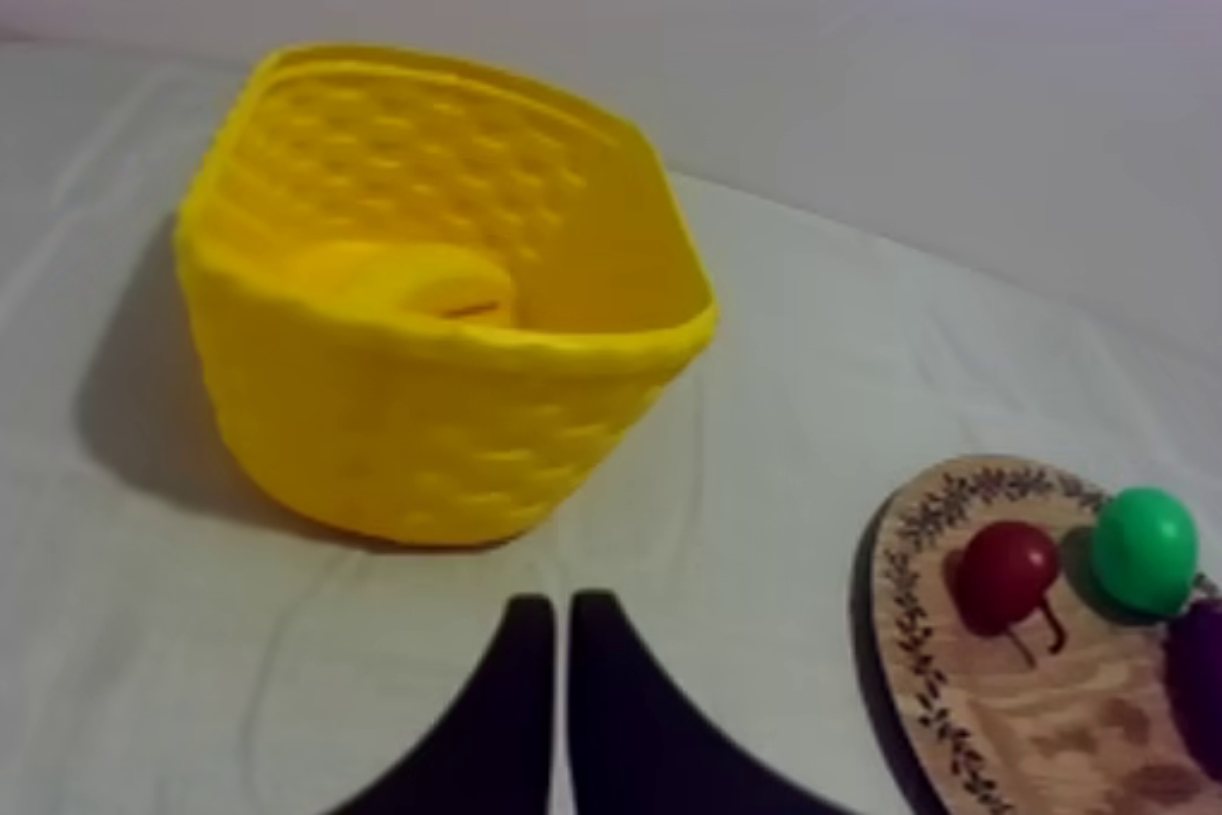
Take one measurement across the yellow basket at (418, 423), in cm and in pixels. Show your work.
Actual span ≈ 17.8 cm
Edge pixels: (182, 208), (659, 389)
Apparent span = sqrt((659 - 182)^2 + (389 - 208)^2) = 510 px
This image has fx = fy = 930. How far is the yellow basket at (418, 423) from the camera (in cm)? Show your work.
Depth = focal length * actual span / apparent span = 930 * 17.8 / 510 = 32.5 cm
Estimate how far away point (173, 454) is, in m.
0.370
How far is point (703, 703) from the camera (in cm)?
34.8
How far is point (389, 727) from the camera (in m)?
0.306
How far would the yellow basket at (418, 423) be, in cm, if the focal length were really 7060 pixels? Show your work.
Depth = focal length * actual span / apparent span = 7060 * 17.8 / 510 = 246.4 cm
